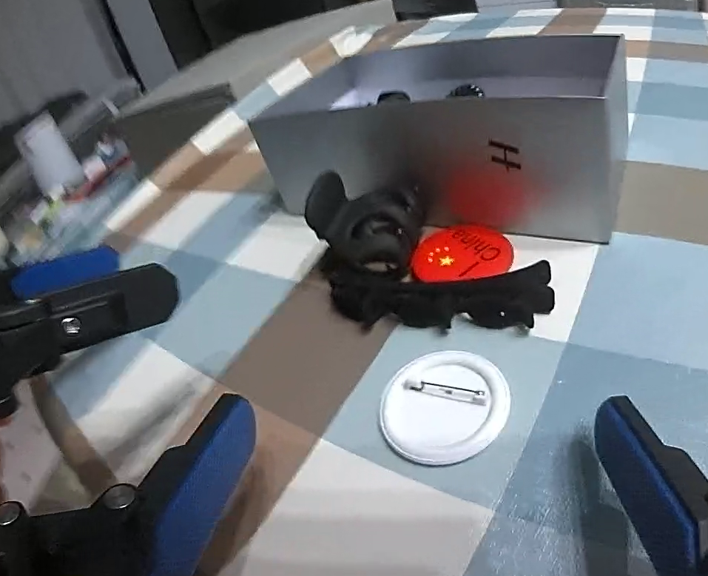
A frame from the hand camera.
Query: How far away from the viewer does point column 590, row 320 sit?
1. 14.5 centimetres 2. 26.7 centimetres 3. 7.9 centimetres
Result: 1. 14.5 centimetres
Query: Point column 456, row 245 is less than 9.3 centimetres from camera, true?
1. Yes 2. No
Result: 2. No
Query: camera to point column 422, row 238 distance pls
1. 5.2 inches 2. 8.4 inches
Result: 2. 8.4 inches
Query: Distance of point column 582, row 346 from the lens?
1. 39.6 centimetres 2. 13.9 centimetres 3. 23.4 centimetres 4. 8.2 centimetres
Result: 2. 13.9 centimetres
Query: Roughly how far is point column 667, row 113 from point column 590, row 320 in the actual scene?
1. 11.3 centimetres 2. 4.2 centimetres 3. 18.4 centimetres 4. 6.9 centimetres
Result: 3. 18.4 centimetres
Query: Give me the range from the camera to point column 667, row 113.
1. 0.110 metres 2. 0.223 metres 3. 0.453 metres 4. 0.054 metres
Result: 2. 0.223 metres
